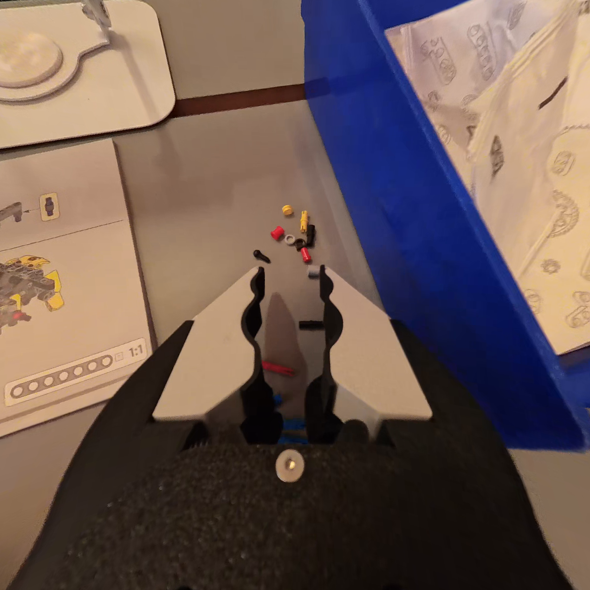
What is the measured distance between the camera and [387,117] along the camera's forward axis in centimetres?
10.4

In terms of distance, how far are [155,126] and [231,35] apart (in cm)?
13.3

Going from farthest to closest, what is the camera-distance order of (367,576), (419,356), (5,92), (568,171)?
(5,92) > (568,171) > (419,356) > (367,576)

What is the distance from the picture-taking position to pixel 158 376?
7.2 cm

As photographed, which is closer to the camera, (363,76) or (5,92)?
(363,76)

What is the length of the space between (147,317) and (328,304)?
12.1 centimetres

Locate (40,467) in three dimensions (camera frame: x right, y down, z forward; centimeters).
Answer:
(-13.7, 9.3, 13.3)

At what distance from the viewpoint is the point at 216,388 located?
0.227 feet

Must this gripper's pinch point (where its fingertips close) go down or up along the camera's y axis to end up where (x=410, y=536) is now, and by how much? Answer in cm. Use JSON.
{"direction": "down", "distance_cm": 5.5}

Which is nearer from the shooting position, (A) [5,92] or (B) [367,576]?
(B) [367,576]

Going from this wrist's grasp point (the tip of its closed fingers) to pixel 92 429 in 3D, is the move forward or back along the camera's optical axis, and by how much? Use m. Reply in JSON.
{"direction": "back", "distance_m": 0.093}

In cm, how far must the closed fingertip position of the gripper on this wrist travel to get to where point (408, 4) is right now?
22.1

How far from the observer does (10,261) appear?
163mm

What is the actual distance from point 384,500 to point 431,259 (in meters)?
0.085

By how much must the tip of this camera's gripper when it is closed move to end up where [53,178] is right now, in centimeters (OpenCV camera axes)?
(-17.8, -7.1, 3.1)

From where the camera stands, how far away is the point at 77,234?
17.2 centimetres

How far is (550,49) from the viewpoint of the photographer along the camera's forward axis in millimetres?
89

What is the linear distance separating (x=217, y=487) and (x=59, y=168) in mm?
251

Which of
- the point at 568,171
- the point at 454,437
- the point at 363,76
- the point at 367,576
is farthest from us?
the point at 568,171

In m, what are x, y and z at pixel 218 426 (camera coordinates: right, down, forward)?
(-0.020, 0.034, 0.064)

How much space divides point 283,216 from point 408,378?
0.491 feet

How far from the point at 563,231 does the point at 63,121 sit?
1.140 ft

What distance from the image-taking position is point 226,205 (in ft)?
0.617

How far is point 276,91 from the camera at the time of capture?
22.6 cm

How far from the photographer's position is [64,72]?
0.206 metres

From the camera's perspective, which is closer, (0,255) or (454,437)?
(454,437)

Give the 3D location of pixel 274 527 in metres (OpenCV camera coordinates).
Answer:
(-0.003, 0.039, 0.042)
